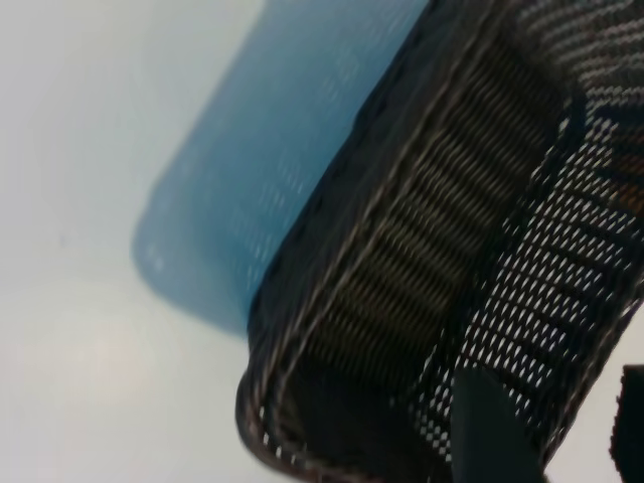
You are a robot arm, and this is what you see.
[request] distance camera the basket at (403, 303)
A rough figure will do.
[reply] 31 centimeters
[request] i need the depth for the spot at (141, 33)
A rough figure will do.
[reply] 22 centimeters
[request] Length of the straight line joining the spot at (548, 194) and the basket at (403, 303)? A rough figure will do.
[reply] 12 centimeters
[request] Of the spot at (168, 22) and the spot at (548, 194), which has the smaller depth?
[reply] the spot at (168, 22)
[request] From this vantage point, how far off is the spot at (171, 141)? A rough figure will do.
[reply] 24 centimeters
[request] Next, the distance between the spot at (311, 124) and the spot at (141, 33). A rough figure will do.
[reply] 9 centimeters
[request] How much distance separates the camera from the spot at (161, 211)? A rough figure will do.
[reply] 25 centimeters
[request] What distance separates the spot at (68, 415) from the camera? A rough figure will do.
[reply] 26 centimeters
